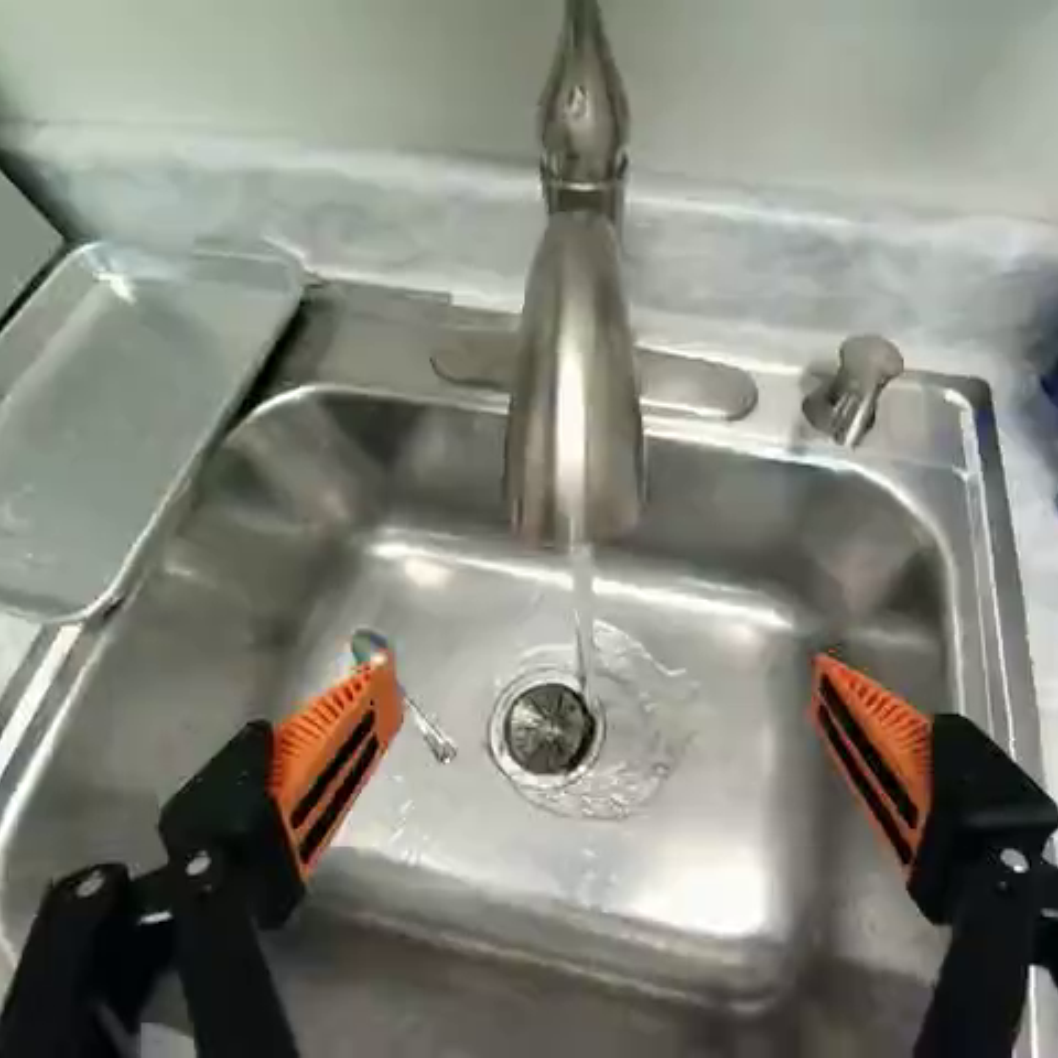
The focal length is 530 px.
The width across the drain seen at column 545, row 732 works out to 9.8 cm.
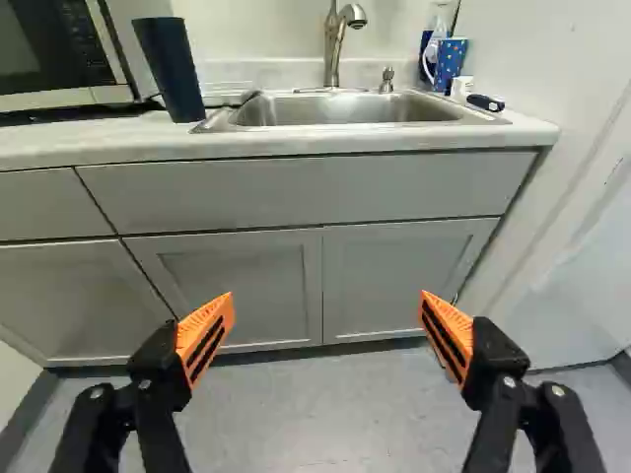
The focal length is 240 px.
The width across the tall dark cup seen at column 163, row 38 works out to 7.5 cm.
